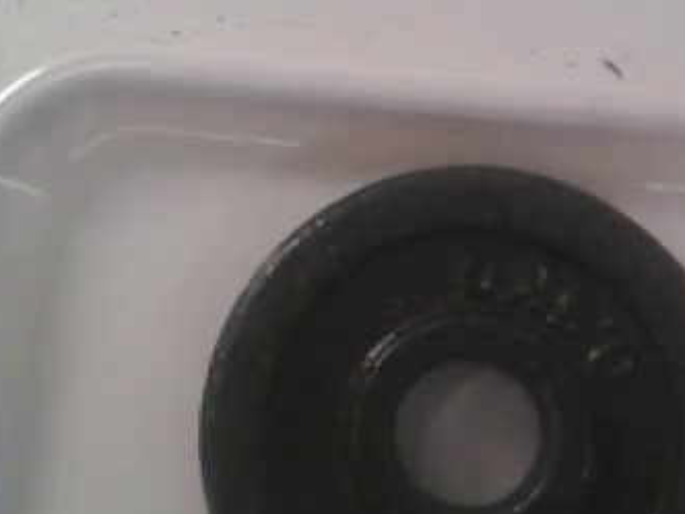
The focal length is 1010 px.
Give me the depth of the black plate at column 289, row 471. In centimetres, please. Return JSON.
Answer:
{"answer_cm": 16.2}
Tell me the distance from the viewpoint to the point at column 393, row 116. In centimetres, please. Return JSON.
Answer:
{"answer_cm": 18.0}
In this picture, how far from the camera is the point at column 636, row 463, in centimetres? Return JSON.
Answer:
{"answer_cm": 16.0}
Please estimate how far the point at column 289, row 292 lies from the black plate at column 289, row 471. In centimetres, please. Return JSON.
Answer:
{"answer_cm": 2.9}
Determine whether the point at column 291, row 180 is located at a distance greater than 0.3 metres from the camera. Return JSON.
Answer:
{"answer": false}
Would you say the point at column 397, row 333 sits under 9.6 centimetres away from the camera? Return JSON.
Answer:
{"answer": false}
